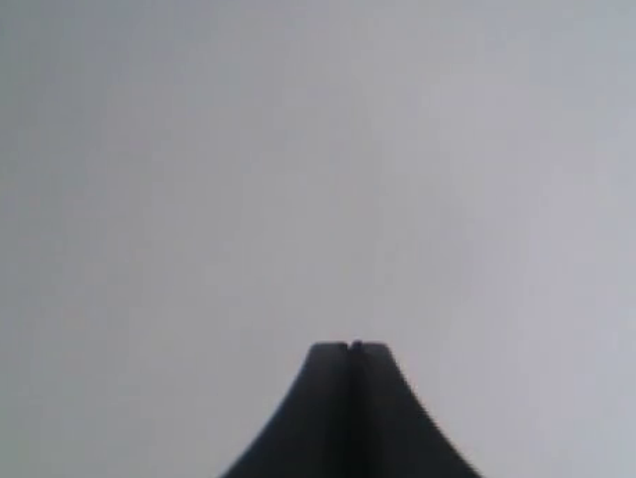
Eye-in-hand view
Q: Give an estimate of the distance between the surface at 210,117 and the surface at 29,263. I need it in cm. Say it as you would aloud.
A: twenty centimetres
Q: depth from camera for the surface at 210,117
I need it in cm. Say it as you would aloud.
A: fifty-six centimetres
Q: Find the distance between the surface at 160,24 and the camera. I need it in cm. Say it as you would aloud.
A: fifty-five centimetres
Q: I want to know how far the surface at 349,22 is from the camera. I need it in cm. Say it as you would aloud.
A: fifty-four centimetres
